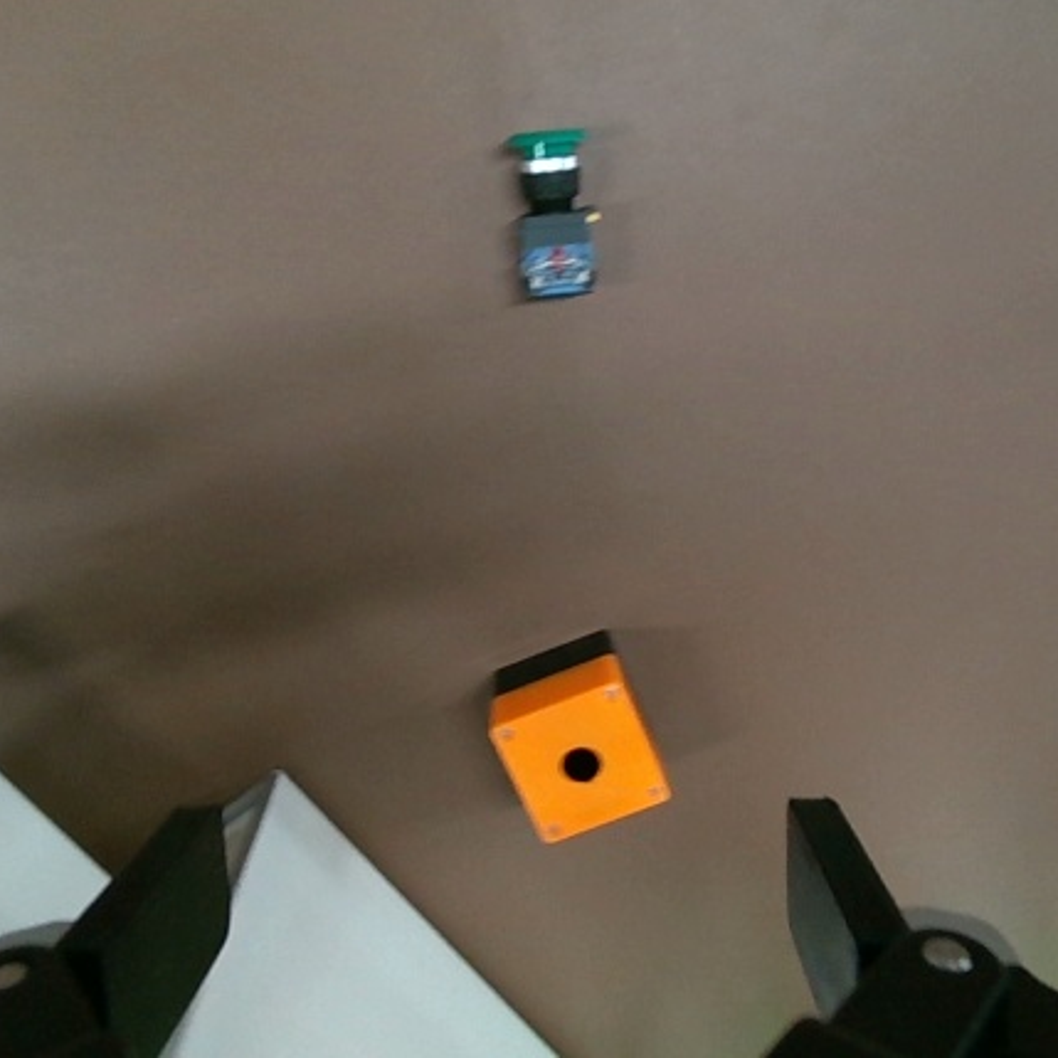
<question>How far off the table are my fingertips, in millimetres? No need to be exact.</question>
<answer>359 mm</answer>
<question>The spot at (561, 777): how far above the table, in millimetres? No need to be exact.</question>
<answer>62 mm</answer>
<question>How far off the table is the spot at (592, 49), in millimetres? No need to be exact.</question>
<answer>0 mm</answer>
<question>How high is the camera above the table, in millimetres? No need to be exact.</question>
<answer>499 mm</answer>
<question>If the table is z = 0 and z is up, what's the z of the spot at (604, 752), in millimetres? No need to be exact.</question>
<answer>62 mm</answer>
